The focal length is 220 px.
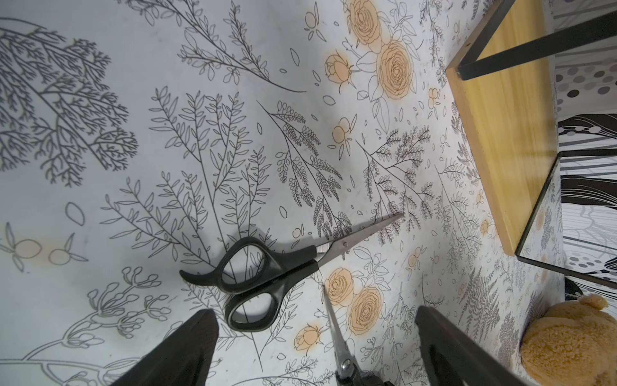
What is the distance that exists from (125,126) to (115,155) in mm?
12

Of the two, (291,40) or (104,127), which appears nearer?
(104,127)

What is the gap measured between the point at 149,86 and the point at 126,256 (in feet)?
0.231

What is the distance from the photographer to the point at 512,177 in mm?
279

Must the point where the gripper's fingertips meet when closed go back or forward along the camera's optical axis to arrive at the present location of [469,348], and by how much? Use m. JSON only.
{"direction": "back", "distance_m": 0.028}

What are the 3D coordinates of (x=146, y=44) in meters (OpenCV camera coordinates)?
(-0.069, -0.059, 0.091)

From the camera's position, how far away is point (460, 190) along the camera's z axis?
238mm

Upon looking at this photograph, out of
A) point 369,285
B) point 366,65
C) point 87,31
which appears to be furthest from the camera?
point 369,285

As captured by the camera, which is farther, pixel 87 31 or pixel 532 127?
pixel 532 127

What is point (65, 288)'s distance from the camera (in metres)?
0.087

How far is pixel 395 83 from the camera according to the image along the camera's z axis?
0.167 m

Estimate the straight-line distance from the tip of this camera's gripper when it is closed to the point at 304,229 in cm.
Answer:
5.5

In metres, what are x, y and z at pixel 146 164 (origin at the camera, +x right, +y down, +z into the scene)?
(-0.073, -0.012, 0.096)

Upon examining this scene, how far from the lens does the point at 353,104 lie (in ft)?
0.491

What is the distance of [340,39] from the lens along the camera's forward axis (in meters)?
0.138

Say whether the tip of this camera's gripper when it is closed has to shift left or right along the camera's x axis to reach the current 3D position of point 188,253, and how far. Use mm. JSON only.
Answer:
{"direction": "left", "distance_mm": 62}

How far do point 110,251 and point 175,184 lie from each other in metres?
0.036

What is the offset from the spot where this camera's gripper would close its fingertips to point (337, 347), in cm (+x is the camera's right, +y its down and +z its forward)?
(2.0, 6.1, 7.4)

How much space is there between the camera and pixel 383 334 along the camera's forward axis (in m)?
0.198

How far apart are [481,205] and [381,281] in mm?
179

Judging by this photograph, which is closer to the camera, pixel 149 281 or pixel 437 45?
pixel 149 281

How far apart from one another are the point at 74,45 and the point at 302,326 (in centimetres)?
17.5

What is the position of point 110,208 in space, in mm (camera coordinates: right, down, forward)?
(-85, 6, 91)

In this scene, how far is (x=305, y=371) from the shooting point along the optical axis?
0.513 ft

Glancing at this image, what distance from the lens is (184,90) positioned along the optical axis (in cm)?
9.9

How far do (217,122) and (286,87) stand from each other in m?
0.043

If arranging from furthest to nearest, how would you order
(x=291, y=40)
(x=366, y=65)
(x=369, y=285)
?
(x=369, y=285) → (x=366, y=65) → (x=291, y=40)
